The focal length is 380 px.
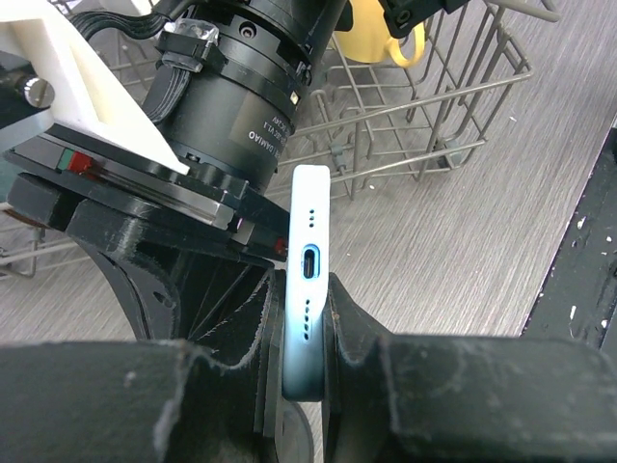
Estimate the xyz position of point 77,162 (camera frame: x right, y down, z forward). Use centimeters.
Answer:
(-6.7, -2.1, 10.9)

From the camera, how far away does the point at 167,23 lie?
127 millimetres

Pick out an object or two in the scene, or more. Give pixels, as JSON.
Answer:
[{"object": "yellow mug", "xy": [386, 39]}]

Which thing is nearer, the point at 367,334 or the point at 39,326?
the point at 367,334

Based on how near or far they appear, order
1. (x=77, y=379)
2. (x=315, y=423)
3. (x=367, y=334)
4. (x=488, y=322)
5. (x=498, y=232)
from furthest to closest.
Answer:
1. (x=498, y=232)
2. (x=488, y=322)
3. (x=315, y=423)
4. (x=367, y=334)
5. (x=77, y=379)

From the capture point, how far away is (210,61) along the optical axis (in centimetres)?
12.3

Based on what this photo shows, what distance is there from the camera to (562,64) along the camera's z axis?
1.501 feet

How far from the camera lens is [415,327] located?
1.141 ft

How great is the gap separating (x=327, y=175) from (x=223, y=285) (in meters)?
0.072

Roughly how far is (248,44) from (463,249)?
311mm

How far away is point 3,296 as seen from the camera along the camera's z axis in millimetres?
382

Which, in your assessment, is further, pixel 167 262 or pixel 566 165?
pixel 566 165

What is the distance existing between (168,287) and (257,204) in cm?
4.1

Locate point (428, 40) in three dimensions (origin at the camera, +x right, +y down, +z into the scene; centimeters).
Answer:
(15.1, -24.3, 47.4)

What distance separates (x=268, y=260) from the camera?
17.7 centimetres

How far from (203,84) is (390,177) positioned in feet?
1.012

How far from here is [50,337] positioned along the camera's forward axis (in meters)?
0.364

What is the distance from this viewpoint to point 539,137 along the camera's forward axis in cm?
41.9
